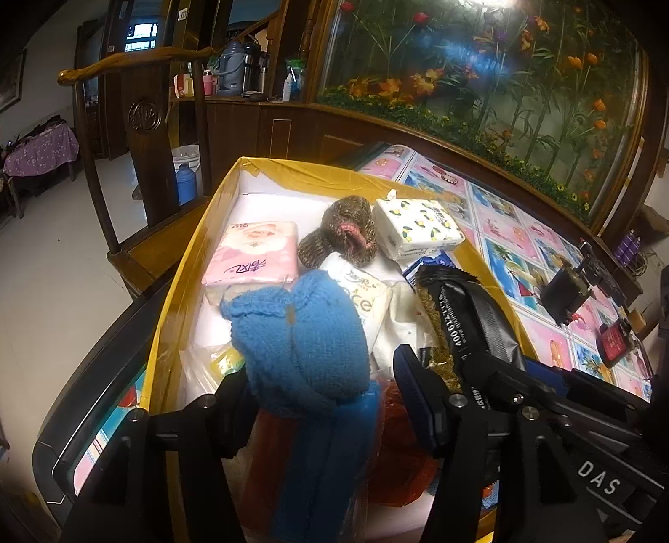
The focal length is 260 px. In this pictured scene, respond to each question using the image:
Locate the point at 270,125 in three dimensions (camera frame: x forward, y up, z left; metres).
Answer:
(1.237, 0.811, 0.353)

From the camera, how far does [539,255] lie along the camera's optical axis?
1.215ft

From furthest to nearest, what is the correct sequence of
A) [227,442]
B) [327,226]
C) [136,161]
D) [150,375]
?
[136,161] → [327,226] → [150,375] → [227,442]

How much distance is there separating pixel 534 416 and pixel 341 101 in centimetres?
149.5

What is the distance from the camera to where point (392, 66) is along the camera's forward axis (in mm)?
990

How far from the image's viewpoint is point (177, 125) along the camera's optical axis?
142.6 cm

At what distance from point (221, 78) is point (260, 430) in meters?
1.686

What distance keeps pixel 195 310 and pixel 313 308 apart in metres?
0.097

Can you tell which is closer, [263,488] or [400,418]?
[263,488]

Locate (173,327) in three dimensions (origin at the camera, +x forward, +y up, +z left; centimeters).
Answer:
(11.0, -2.8, 8.1)

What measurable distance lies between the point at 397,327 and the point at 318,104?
1433 mm

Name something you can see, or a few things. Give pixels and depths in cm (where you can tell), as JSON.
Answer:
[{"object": "yellow-rimmed cardboard box", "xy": [195, 259], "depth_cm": 14.4}, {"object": "red-orange mesh fabric", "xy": [397, 440]}, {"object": "pink wrapped tissue pack", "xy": [254, 255], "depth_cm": 15.4}]

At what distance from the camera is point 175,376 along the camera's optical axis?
105 millimetres

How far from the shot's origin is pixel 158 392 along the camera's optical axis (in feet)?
0.275

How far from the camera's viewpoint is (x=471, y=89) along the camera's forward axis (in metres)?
0.919

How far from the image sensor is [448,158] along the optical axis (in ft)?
3.649

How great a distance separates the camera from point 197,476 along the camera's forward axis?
0.136ft

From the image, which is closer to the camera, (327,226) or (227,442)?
(227,442)
